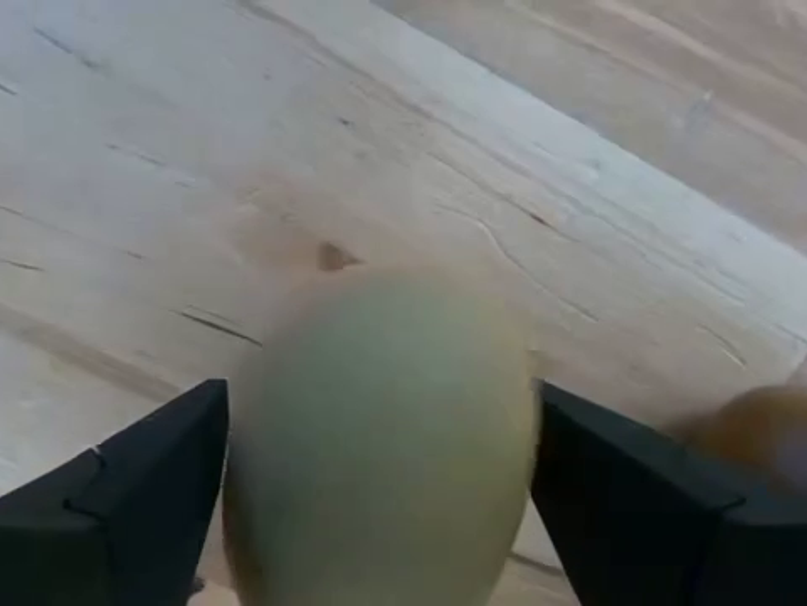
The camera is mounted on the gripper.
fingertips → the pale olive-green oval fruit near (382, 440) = 0.027 m
